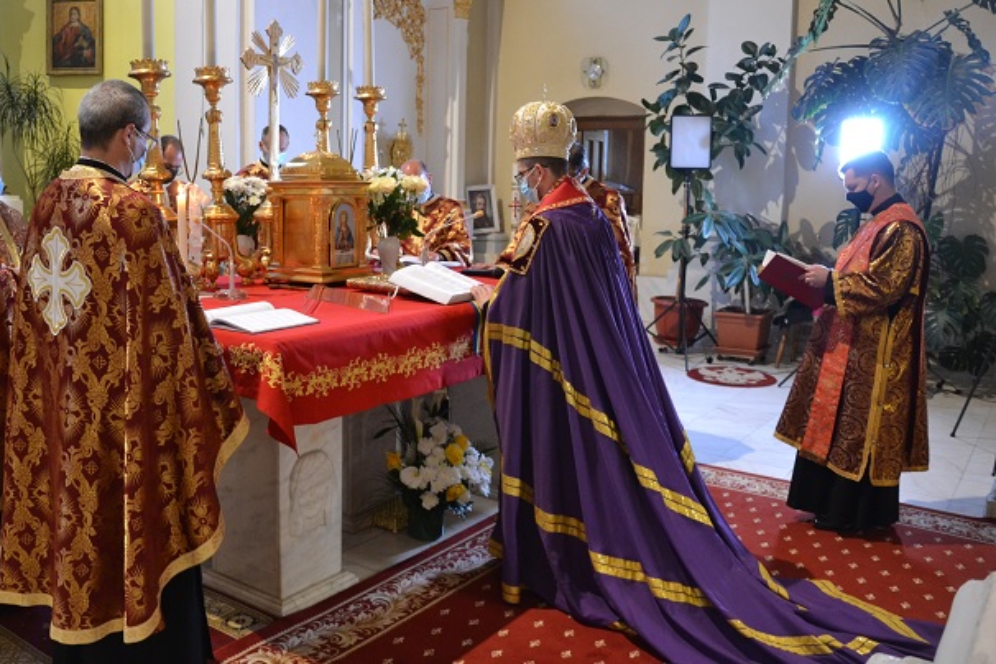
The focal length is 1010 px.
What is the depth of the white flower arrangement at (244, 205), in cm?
484.8
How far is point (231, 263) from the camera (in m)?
4.539
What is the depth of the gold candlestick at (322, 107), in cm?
492.2
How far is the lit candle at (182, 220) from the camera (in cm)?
430.5
